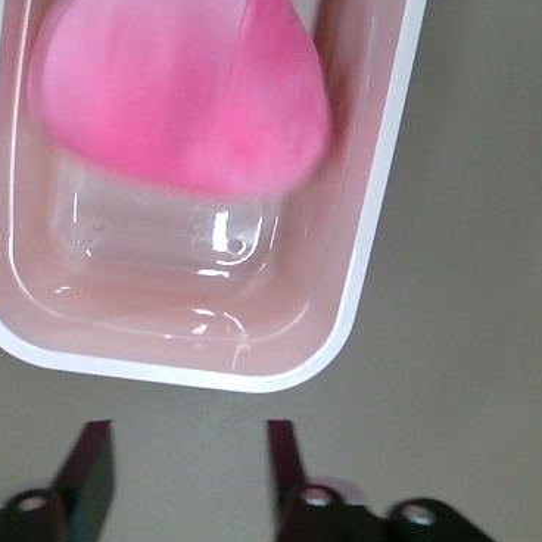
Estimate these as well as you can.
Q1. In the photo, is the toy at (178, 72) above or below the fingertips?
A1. Above

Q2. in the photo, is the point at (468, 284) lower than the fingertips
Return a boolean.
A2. False

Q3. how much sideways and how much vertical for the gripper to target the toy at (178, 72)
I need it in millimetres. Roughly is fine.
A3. left: 13 / up: 134

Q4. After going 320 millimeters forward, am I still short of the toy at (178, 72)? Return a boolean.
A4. False

